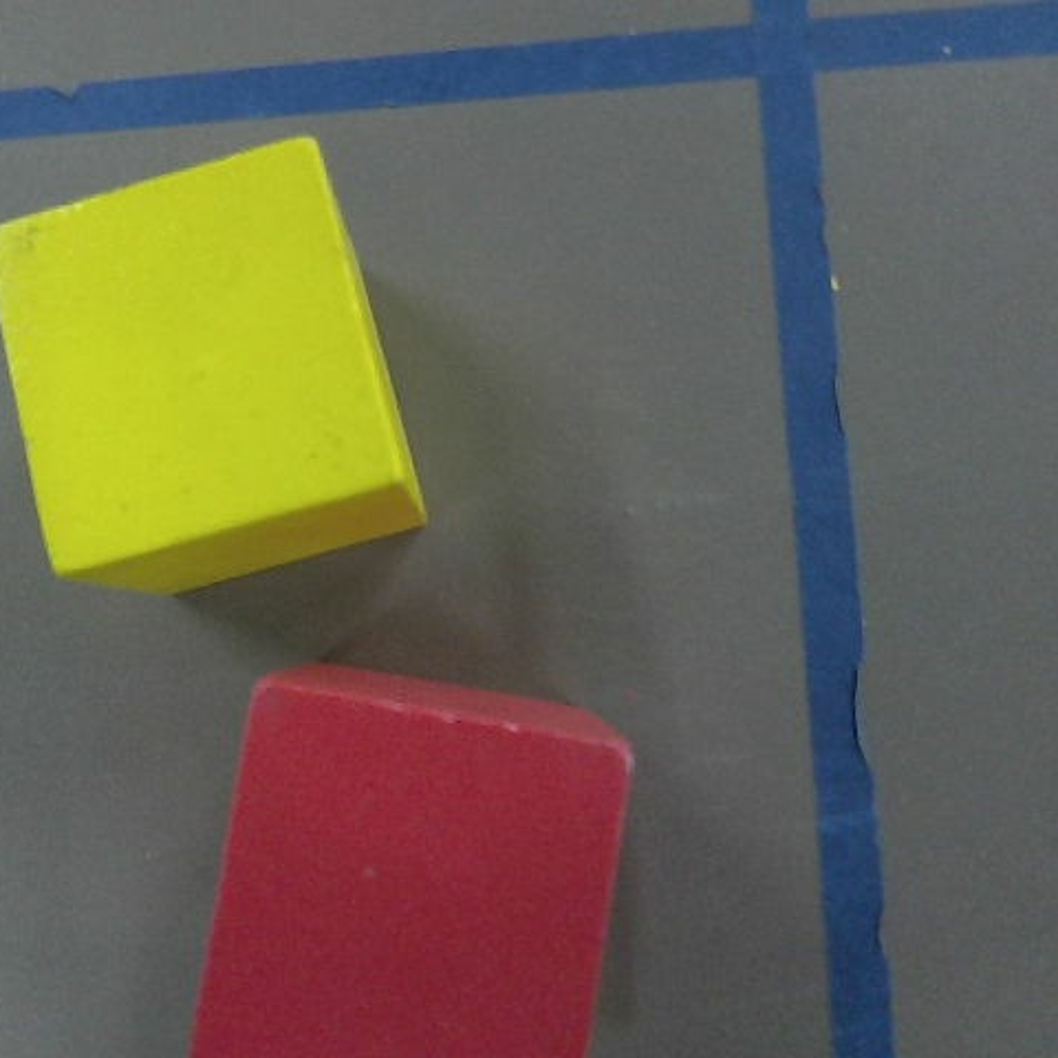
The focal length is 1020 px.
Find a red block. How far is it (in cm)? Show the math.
Location: (422, 858)
Edges: (226, 855), (606, 916)
Apparent size = √((606 − 226)² + (916 − 855)²) = 385 px
Real size ≈ 5.0 cm
Distance from the camera = focal length × real size / apparent size = 1020 × 5.0 / 385 = 13.2 cm
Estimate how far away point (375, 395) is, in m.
0.137
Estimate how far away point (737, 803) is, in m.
0.177
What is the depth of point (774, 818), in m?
0.176
